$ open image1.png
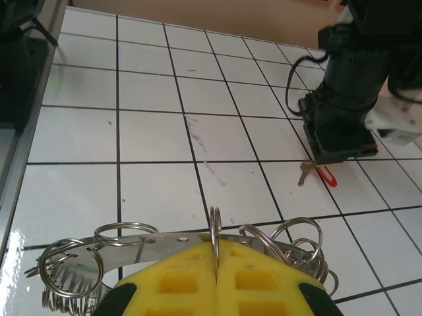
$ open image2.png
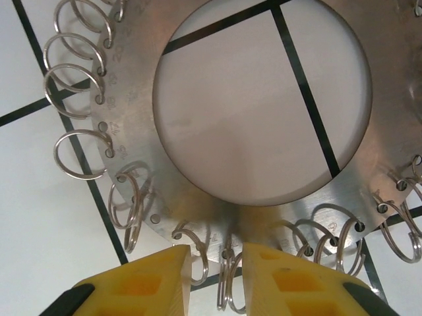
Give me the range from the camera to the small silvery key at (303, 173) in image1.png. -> around 39.4 cm
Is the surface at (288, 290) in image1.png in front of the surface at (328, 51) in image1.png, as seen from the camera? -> yep
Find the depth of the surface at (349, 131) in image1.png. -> around 29.8 cm
